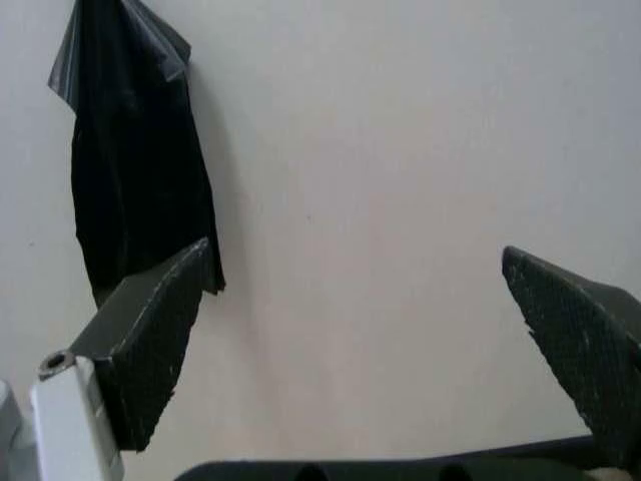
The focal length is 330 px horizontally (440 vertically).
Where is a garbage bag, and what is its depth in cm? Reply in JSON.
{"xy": [143, 204], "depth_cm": 47.6}
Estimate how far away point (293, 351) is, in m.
0.576
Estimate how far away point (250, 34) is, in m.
0.457
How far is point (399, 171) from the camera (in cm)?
48.7
